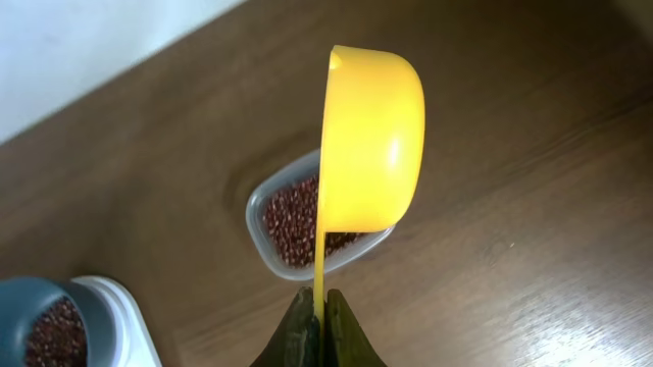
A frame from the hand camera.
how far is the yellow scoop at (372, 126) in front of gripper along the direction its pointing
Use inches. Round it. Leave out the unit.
1

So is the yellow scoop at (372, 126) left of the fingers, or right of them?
right

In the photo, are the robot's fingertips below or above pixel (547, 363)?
above

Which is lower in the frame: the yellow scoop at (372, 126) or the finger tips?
the finger tips

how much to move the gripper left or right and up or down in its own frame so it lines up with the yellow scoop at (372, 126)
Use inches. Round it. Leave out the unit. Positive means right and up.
(1, 2)

